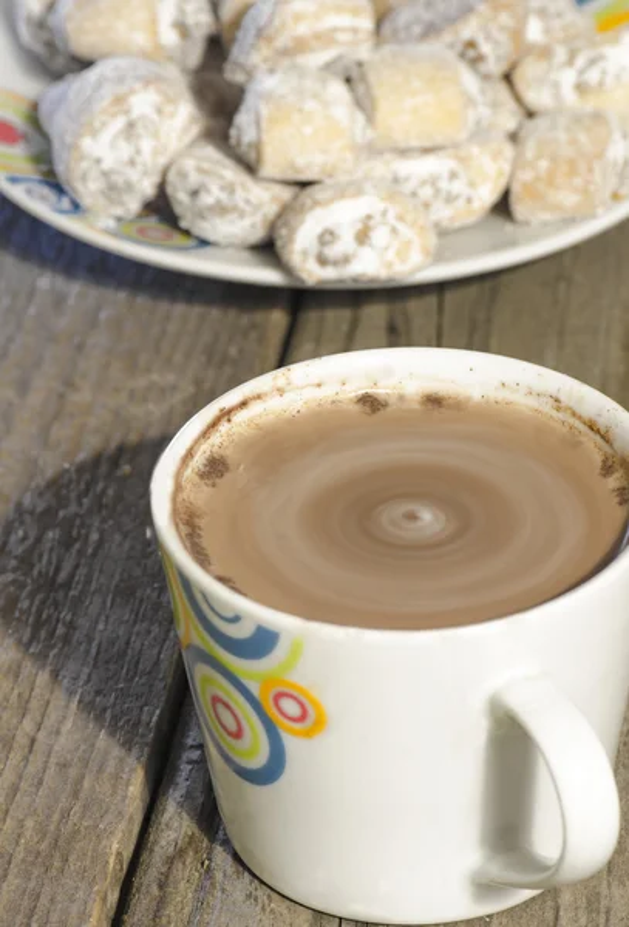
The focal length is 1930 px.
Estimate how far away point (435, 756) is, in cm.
38.9
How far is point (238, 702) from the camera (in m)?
0.40
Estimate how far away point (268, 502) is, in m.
0.43
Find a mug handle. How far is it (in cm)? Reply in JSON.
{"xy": [571, 787], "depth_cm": 36.5}
